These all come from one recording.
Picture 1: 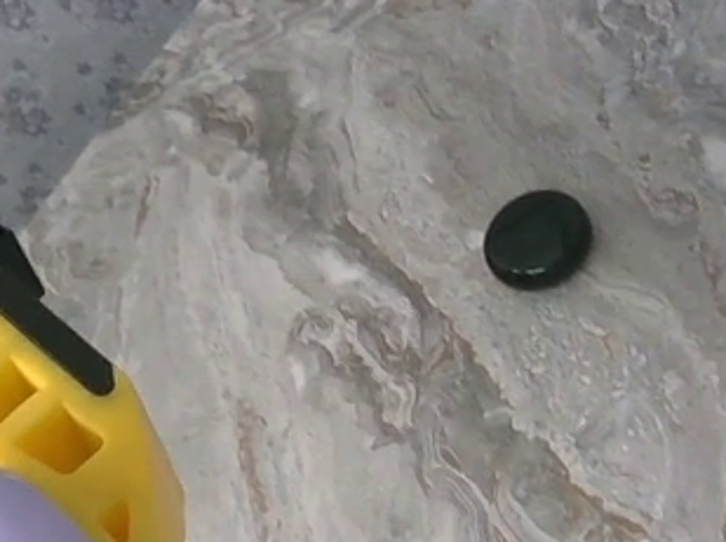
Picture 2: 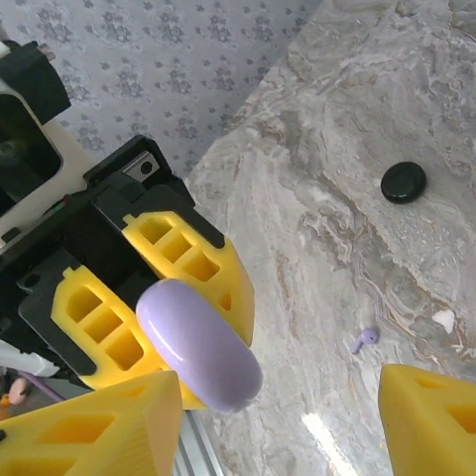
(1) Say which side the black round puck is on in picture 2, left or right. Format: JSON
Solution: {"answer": "right"}
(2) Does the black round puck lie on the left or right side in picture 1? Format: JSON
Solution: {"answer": "right"}
